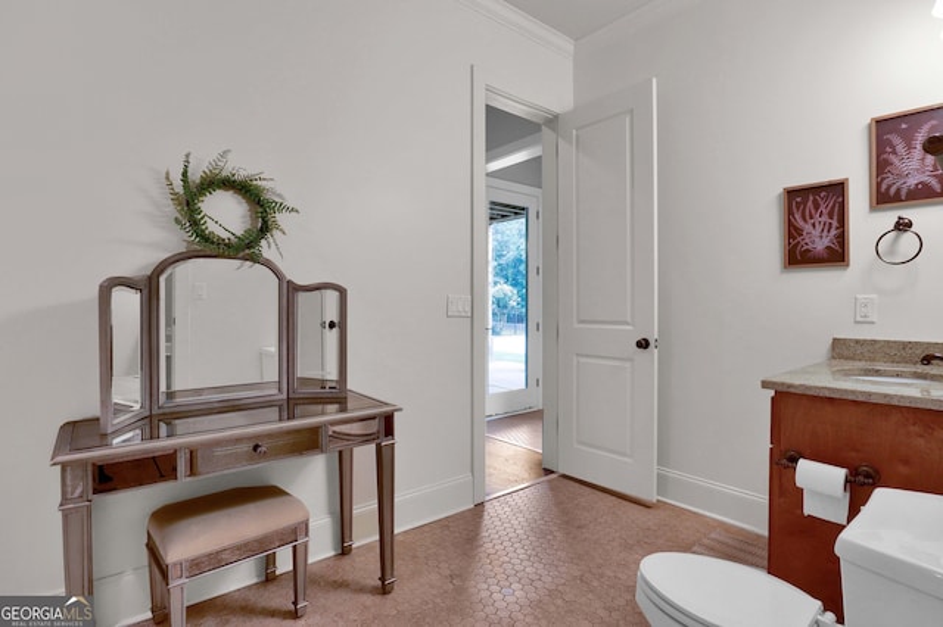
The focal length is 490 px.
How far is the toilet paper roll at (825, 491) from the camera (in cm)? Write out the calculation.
Edge pixels: (800, 458), (845, 525)
Actual size ≈ 23.6 cm
Size in the image = √((845 - 800)² + (525 - 458)²) = 81 px
Distance from the camera = focal length × actual size / size in the image = 490 × 23.6 / 81 = 142.8 cm
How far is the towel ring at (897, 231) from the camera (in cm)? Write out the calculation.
Edge pixels: (900, 215), (900, 265)
Actual size ≈ 20.6 cm
Size in the image = 265 - 215 = 50 px
Distance from the camera = focal length × actual size / size in the image = 490 × 20.6 / 50 = 201.9 cm
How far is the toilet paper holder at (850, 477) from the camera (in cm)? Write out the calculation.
Edge pixels: (779, 459), (879, 479)
Actual size ≈ 29.3 cm
Size in the image = √((879 - 779)² + (479 - 459)²) = 102 px
Distance from the camera = focal length × actual size / size in the image = 490 × 29.3 / 102 = 140.8 cm
